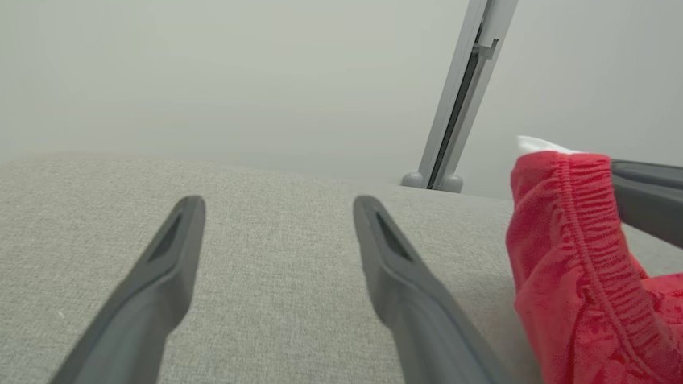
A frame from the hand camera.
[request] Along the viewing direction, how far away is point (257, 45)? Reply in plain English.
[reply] Its depth is about 70.5 cm.
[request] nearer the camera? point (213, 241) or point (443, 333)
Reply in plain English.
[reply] Point (443, 333) is nearer the lens.
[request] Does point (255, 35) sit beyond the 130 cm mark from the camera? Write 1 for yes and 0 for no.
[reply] 0
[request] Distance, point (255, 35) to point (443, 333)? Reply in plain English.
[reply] I get 71.9 cm.
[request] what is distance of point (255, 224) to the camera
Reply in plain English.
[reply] It's roughly 34.1 cm from the lens.
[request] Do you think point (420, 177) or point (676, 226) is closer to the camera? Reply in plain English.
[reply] Point (676, 226), I think.
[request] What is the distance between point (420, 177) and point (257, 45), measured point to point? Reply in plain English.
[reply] Close to 42.0 cm.
